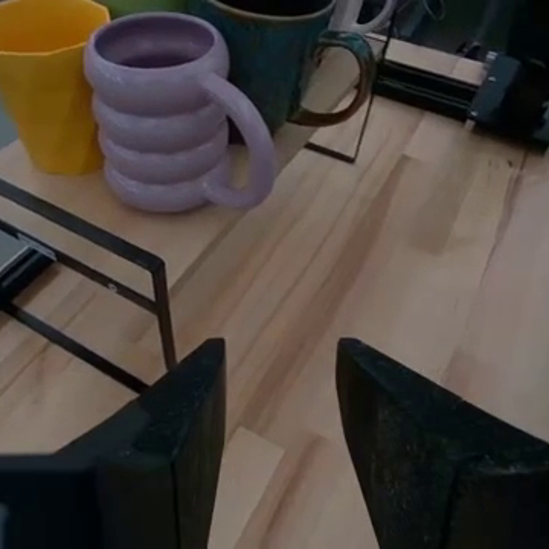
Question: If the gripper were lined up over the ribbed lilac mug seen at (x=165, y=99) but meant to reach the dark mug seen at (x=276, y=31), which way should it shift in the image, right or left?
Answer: Right

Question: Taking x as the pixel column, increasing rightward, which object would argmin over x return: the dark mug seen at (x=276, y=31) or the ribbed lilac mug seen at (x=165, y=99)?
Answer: The ribbed lilac mug

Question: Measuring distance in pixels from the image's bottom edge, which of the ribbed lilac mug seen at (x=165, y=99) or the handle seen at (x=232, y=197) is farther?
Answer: The ribbed lilac mug

